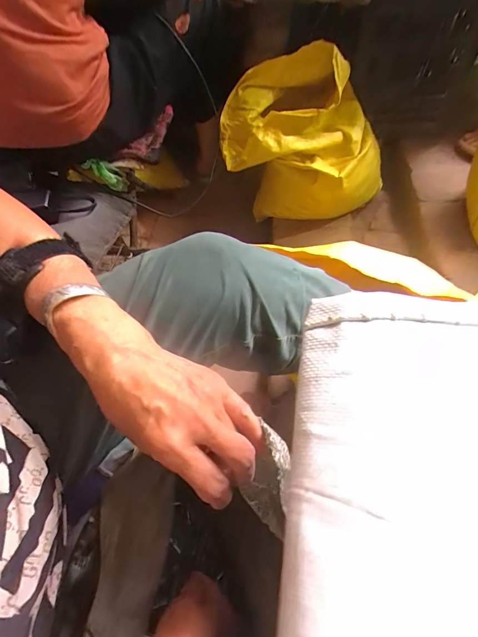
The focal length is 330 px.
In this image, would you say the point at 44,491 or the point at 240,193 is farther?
the point at 240,193

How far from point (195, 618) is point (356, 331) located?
27.5cm

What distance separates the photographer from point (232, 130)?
30.71 inches

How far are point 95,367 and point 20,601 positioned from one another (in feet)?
0.522

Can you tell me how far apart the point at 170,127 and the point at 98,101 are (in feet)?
1.245

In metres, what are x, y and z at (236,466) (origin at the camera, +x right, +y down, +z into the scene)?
(-0.002, 0.098, 0.221)

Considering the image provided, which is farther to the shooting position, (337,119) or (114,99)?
(337,119)

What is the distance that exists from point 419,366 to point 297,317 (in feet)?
0.630

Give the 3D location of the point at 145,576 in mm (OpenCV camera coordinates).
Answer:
(-84, 231, 298)

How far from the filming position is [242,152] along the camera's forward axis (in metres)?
0.792

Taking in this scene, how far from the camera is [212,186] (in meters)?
1.004

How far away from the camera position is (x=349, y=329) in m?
0.171

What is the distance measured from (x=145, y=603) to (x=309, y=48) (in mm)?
911

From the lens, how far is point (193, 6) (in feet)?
2.398

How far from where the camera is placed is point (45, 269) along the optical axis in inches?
10.39

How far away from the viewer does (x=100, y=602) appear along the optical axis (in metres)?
0.286

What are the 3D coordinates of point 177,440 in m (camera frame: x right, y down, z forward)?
(-0.038, 0.076, 0.206)

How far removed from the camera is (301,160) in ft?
2.432

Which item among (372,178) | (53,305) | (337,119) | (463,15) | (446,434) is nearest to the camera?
(446,434)

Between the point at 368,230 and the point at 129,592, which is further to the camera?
the point at 368,230

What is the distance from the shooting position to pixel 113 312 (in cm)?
26.7

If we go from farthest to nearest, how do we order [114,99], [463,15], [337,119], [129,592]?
[463,15] → [337,119] → [114,99] → [129,592]

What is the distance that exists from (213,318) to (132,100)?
617 millimetres
